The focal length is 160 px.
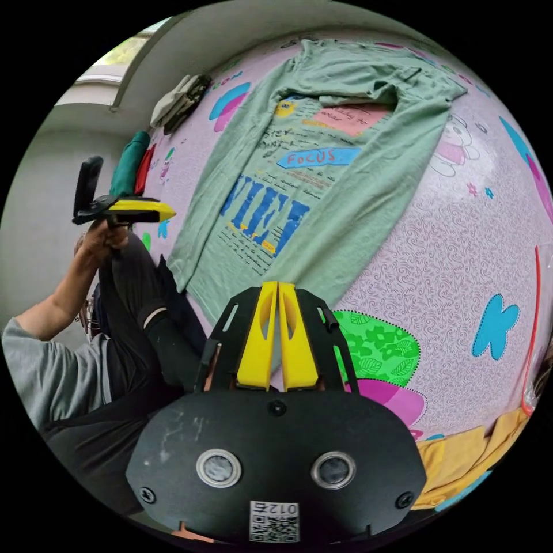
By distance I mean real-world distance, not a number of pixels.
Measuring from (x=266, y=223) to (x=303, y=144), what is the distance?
133mm

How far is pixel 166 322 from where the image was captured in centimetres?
33.1

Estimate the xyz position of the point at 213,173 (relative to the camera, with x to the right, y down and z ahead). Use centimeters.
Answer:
(-13.4, -22.2, 27.6)

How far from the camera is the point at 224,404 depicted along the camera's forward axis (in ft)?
0.141

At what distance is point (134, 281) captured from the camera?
321 mm

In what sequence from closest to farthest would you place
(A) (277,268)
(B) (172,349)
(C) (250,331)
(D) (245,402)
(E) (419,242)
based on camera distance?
(D) (245,402), (C) (250,331), (E) (419,242), (A) (277,268), (B) (172,349)

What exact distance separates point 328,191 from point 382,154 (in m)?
0.086

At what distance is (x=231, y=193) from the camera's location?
25.4 centimetres

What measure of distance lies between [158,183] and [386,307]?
0.765 metres

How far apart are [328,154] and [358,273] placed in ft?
0.525

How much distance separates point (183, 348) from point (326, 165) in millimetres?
431

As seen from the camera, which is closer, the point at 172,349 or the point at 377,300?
the point at 377,300

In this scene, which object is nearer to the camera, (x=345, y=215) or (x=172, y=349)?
(x=345, y=215)

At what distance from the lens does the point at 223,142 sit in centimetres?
25.1

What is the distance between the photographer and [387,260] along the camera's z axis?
152 mm

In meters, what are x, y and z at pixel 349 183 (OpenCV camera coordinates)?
(0.082, -0.113, 0.157)

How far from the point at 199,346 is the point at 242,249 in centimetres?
24.1

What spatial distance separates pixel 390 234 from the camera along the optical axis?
148mm

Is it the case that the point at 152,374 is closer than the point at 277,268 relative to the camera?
No

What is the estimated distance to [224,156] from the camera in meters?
0.259

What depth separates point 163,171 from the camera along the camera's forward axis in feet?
1.424

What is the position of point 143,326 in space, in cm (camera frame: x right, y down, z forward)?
(-34.5, 11.6, 32.1)

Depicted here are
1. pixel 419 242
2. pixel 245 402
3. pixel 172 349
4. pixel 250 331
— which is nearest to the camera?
pixel 245 402
